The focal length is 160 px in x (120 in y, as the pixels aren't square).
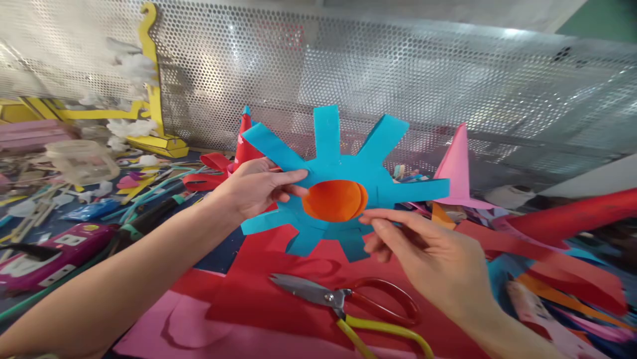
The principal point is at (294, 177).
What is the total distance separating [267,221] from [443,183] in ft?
0.815

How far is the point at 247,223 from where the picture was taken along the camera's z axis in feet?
0.783

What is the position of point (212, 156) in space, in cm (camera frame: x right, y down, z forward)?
(-24.7, -8.5, 47.1)

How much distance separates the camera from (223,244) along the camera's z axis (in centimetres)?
28.3

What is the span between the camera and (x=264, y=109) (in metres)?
0.480

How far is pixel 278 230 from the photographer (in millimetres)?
317

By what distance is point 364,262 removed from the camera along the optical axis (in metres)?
0.281

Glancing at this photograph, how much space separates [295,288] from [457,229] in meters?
0.393

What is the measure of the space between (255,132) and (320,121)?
0.081 m

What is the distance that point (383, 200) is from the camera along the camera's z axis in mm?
202

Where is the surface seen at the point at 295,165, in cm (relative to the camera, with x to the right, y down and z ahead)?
(0.2, -2.2, 20.6)

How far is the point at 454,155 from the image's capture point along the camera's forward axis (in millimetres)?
423

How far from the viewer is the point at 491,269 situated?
0.294 metres

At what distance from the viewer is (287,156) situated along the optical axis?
0.200 m

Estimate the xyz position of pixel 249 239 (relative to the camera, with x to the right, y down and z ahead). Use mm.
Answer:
(-85, 152, 294)
